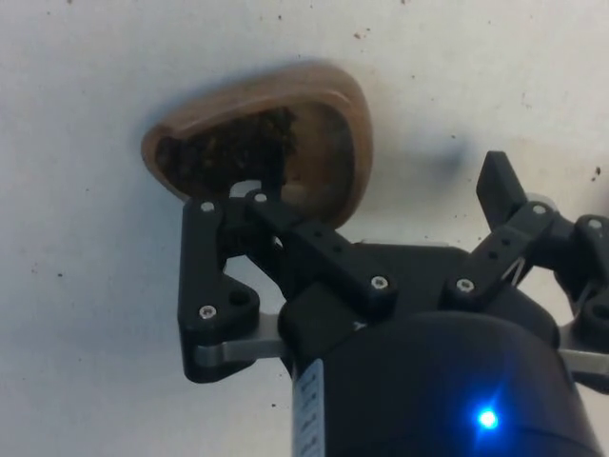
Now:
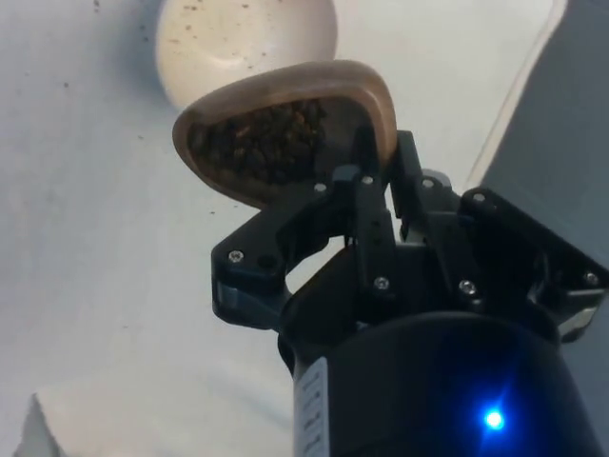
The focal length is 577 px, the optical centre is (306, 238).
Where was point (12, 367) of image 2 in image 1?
out of view
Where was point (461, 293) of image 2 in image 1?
moved
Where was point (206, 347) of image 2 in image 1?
out of view
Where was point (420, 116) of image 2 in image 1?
out of view
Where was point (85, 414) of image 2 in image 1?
out of view
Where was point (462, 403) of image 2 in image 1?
on the gripper
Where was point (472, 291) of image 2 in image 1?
moved
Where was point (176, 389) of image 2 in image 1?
out of view
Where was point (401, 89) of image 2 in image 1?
out of view
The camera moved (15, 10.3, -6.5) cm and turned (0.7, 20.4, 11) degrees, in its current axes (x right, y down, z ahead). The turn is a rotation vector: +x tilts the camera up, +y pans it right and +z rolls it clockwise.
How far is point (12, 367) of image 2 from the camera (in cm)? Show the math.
Same point in image 1: out of view, so can't triangulate
Depth by eye ~ 51.1 cm
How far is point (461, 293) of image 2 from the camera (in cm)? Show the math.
Same point in image 1: it moved, so can't triangulate
Depth by eye ~ 13.1 cm
